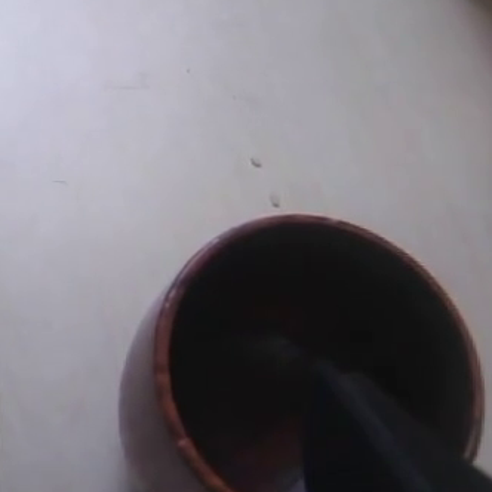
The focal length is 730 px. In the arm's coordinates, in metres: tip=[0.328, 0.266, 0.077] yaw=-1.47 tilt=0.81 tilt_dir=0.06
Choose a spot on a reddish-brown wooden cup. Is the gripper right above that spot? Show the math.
Reddish-brown wooden cup: at (197, 479)
Where the gripper would land: (144, 437)
Offset right in the image ≈ 0.010 m
Offset up in the image ≈ -0.008 m
Image right, in the arm's axes = (cos(yaw), sin(yaw)) = (cos(-1.47), sin(-1.47)) = (0.101, -0.995)
Image up, in the arm's axes = (-sin(yaw), cos(yaw)) = (0.995, 0.101)
Move = offset right * image right + offset up * image up = 0.010 * (0.101, -0.995) + (-0.008) * (0.995, 0.101) = (-0.007, -0.011) m
New position = tip + move = (0.328, 0.266) + (-0.007, -0.011) = (0.321, 0.255) m
Length of the move = sqrt((-0.007)^2 + (-0.011)^2) = 0.013 m
Lined up (within 0.02 m)? 0.013 < 0.02, so yes
